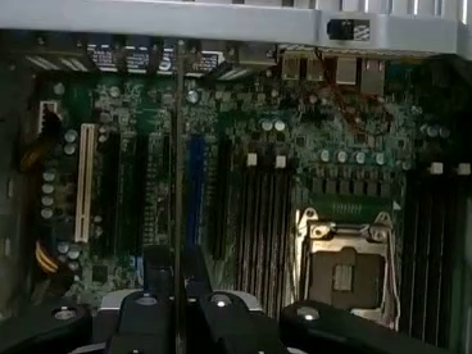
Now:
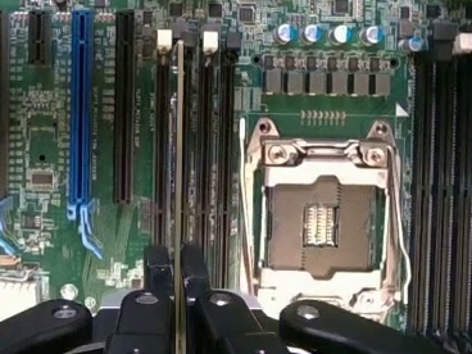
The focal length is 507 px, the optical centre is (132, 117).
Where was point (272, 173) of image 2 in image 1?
[314, 244]
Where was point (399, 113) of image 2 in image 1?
[395, 207]
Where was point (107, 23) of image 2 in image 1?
[211, 143]
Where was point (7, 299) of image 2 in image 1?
hidden
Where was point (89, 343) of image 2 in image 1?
on the gripper
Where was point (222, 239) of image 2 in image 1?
[280, 284]
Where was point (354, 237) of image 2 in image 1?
[364, 286]
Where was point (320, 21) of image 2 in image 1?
[346, 147]
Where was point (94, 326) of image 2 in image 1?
on the gripper
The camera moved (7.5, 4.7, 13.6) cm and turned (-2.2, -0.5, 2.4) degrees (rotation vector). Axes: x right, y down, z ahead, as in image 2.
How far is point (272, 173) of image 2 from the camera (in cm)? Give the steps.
Match in image 1: (314, 244)
Lens distortion: small
Without the rotation = (314, 244) rotated by (2.2, 0.5, -2.4) degrees = (322, 216)
Disparity in x = 322 - 272 = 50 px
Pixels from centre = 322 - 132 = 190 px
Depth = (focal length · move right - pixels from centre · move ahead) / disparity = (507 · 7.5 - 190 · 13.6) / 50 = (3802.5 - 2584) / 50 = 1218.5 / 50 = 24.4 cm
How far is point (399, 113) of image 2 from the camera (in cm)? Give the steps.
Match in image 1: (395, 207)
Lens distortion: small
Without the rotation = (395, 207) rotated by (2.2, 0.5, -2.4) degrees = (402, 176)
Disparity in y = 176 - 113 = 63 px
Pixels from centre = 176 - 117 = 59 px
Depth = (focal length · move down - pixels from centre · move ahead) / disparity = (507 · 4.7 - 59 · 13.6) / 63 = (2382.9 - 802.4) / 63 = 1580.5 / 63 = 25.1 cm
